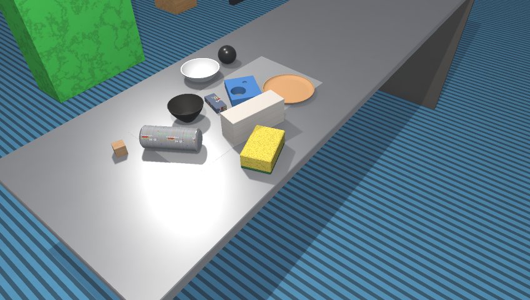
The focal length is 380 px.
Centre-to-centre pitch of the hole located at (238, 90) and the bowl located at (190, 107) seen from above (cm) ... 15.3 centimetres
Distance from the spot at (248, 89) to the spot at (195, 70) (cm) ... 20.8 centimetres
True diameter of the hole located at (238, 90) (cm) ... 4.2 centimetres
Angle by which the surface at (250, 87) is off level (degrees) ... 0 deg
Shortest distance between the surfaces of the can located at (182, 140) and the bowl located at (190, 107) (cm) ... 3.9 centimetres
